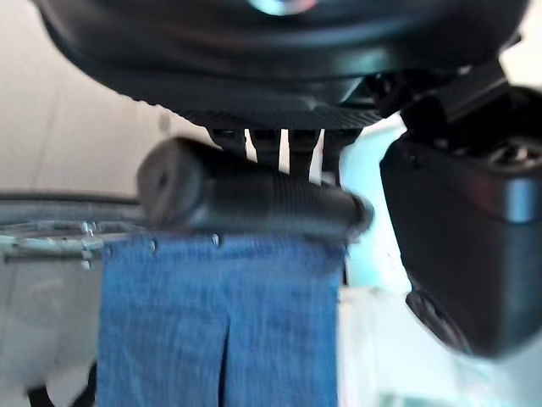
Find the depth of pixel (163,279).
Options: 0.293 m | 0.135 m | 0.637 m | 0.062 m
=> 0.293 m
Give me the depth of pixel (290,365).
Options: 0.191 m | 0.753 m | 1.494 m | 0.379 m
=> 0.191 m
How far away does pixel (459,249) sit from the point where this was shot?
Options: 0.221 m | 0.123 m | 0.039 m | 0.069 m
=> 0.069 m
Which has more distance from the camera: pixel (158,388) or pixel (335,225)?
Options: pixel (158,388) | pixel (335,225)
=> pixel (158,388)
